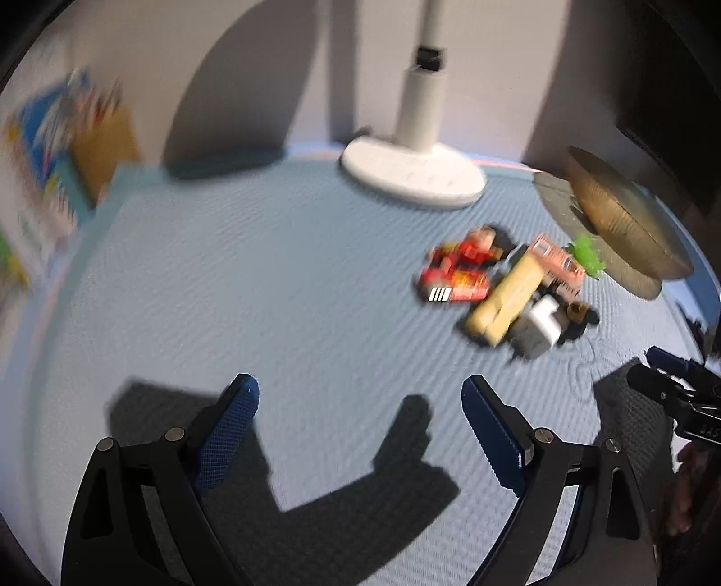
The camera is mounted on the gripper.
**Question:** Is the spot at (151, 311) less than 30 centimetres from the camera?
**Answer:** yes

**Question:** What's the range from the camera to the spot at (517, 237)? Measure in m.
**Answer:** approx. 0.226 metres

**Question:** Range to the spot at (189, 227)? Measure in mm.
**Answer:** approx. 198 millimetres

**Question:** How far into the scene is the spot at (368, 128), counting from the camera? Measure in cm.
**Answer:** approx. 32.2 centimetres

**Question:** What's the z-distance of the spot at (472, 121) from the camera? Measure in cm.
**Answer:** approx. 31.3 centimetres

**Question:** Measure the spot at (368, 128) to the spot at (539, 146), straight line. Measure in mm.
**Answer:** approx. 300 millimetres

